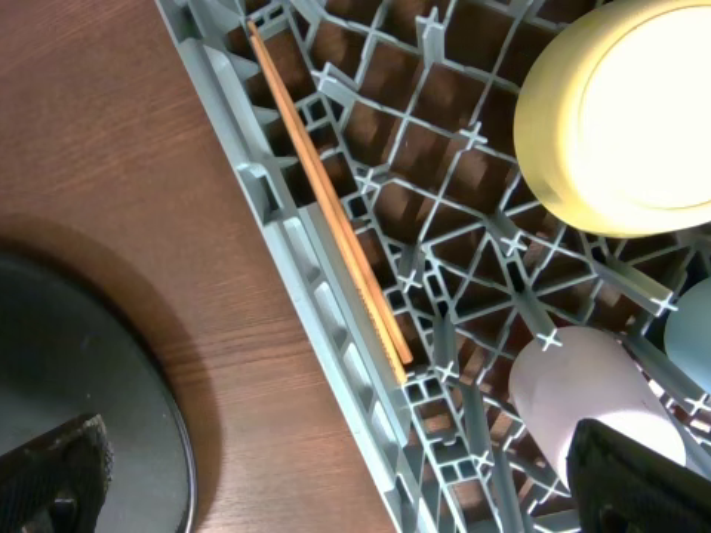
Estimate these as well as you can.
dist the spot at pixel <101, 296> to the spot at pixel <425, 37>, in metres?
roughly 0.314 metres

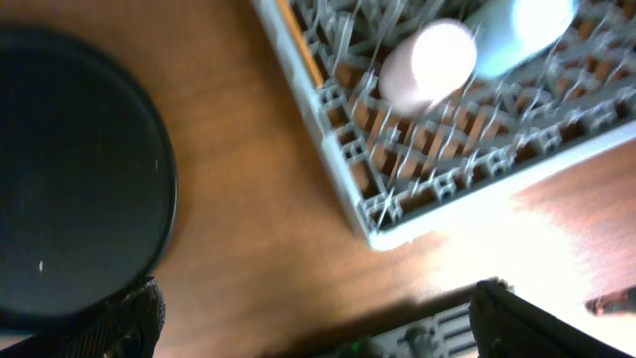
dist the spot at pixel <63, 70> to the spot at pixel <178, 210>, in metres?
roughly 0.214 metres

